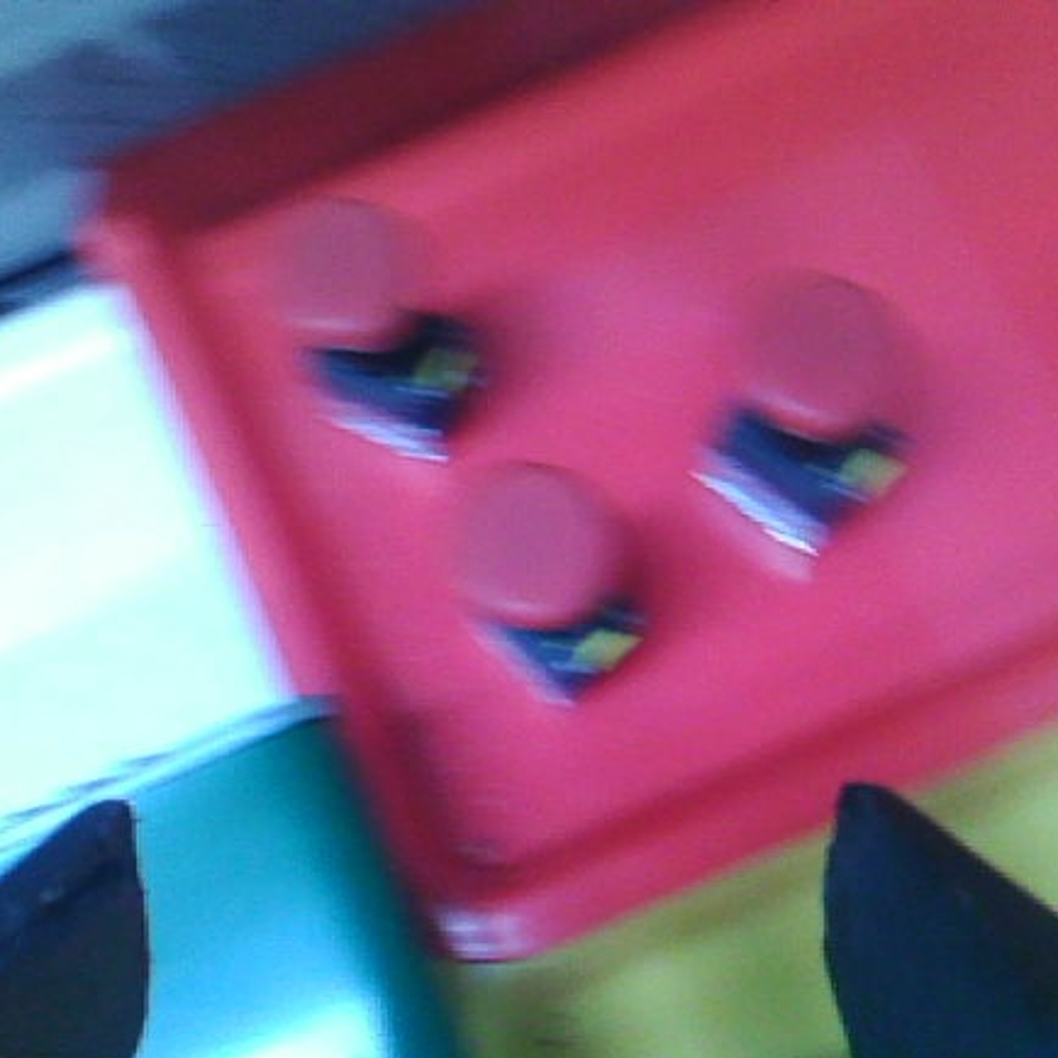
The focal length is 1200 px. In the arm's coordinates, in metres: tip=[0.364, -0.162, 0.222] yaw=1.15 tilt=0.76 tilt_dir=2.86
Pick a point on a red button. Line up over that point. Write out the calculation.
Red button: at (544, 549)
Going straight down, the gripper lands at: (611, 987)
Error right in the picture ≈ -0.006 m
Error up in the picture ≈ 0.086 m
Picture right, in the arm's axes = (cos(yaw), sin(yaw)) = (cos(1.15), sin(1.15)) = (0.408, 0.913)
Picture up, in the arm's axes = (-sin(yaw), cos(yaw)) = (-0.913, 0.408)
Move = error right × picture right + error up × picture up = -0.006 × (0.408, 0.913) + 0.086 × (-0.913, 0.408) = (-0.081, 0.030) m
New position = tip + move = (0.364, -0.162) + (-0.081, 0.030) = (0.283, -0.132) m
Length of the move = √((-0.081)² + 0.030²) = 0.086 m
Lined up to begin with (within 0.02 m)? 0.086 ≥ 0.02, so no
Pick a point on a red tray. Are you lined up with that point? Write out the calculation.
Red tray: at (1020, 169)
Going straight down, the gripper lands at: (611, 987)
Error right in the picture ≈ 0.135 m
Error up in the picture ≈ 0.230 m
Picture right, in the arm's axes = (cos(yaw), sin(yaw)) = (cos(1.15), sin(1.15)) = (0.408, 0.913)
Picture up, in the arm's axes = (-sin(yaw), cos(yaw)) = (-0.913, 0.408)
Move = error right × picture right + error up × picture up = 0.135 × (0.408, 0.913) + 0.230 × (-0.913, 0.408) = (-0.155, 0.217) m
New position = tip + move = (0.364, -0.162) + (-0.155, 0.217) = (0.209, 0.055) m
Length of the move = √((-0.155)² + 0.217²) = 0.267 m
Lined up (within 0.02 m)? 0.267 ≥ 0.02, so no
